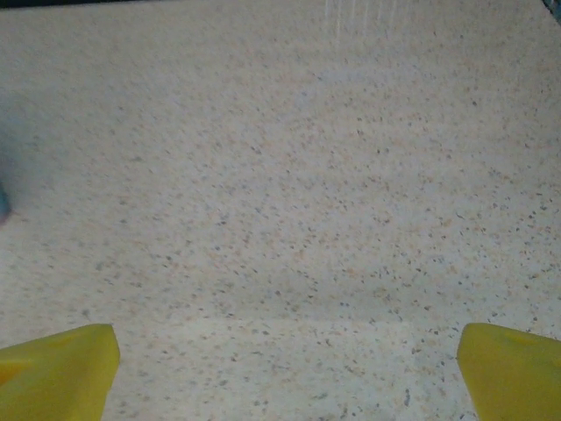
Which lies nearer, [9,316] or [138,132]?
[9,316]

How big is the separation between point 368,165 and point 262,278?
0.388 ft

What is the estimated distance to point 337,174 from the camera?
0.26 m

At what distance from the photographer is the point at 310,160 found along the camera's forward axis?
26.7 centimetres

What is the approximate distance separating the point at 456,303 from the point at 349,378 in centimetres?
7.6

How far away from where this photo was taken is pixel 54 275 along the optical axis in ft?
0.75

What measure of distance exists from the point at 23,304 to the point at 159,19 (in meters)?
0.36

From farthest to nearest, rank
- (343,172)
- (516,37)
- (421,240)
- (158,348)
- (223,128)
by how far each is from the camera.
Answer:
1. (516,37)
2. (223,128)
3. (343,172)
4. (421,240)
5. (158,348)

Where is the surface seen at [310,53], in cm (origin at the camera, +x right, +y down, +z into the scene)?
(3.0, -16.4, 35.0)

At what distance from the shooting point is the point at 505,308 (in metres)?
0.19

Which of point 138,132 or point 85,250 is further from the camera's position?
point 138,132

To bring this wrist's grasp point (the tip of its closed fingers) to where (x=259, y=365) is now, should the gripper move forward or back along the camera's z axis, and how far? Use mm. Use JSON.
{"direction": "forward", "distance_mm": 93}

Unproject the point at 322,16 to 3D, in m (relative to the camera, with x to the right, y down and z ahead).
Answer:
(0.046, -0.227, 0.391)

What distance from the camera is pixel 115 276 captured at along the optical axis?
224 millimetres

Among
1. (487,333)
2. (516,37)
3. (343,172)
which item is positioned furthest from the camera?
(516,37)

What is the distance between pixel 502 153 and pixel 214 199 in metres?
0.22

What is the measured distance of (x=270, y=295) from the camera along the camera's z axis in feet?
0.68

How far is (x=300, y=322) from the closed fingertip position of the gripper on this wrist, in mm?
109

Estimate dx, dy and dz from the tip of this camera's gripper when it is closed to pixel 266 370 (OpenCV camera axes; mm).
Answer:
(-9, 50, 92)

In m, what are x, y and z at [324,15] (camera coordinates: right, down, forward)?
(0.049, -0.228, 0.390)

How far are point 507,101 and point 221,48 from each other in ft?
0.92

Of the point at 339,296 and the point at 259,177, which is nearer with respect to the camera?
the point at 339,296

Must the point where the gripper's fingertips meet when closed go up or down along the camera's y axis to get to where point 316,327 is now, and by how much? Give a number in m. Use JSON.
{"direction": "down", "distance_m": 0.030}

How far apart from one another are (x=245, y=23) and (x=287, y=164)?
0.23m

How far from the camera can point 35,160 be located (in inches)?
11.51

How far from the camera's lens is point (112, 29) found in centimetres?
41.2

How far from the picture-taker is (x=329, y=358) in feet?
0.61
